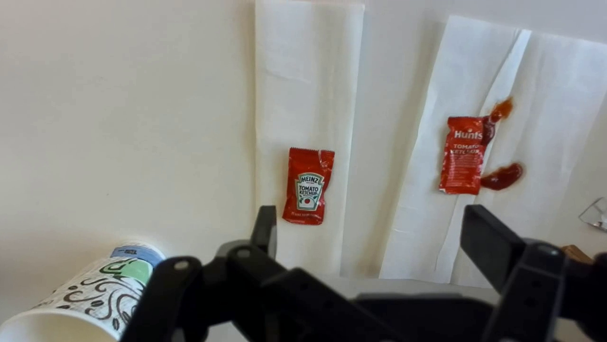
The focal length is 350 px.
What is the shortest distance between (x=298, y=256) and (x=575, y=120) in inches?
10.64

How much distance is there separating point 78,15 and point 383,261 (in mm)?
327

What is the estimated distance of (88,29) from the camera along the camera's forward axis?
264 millimetres

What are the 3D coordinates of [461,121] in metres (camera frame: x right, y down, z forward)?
(0.130, -0.043, 0.290)

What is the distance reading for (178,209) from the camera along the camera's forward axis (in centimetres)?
31.3

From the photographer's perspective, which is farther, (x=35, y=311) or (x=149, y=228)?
(x=149, y=228)

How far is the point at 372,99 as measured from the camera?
0.942 feet

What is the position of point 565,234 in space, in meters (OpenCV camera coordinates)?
(0.249, 0.058, 0.333)

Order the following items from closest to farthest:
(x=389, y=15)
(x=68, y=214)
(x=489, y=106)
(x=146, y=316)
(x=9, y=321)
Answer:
(x=146, y=316) < (x=9, y=321) < (x=389, y=15) < (x=489, y=106) < (x=68, y=214)

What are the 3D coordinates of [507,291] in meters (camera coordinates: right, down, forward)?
(0.052, 0.030, 0.089)

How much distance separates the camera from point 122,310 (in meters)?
0.237

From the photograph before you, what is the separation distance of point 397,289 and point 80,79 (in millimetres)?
337

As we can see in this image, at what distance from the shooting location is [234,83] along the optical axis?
0.281 metres

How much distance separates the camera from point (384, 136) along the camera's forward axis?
0.297m

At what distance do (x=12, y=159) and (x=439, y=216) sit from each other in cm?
37.6

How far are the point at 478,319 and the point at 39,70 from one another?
33.4 cm

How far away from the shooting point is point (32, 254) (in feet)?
1.055

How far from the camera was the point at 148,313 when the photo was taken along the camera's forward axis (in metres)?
0.088

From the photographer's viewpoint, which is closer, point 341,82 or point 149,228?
point 341,82

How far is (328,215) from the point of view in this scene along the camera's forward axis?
319 millimetres

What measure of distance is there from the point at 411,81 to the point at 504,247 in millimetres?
187

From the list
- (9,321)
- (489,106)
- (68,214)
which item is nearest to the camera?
(9,321)
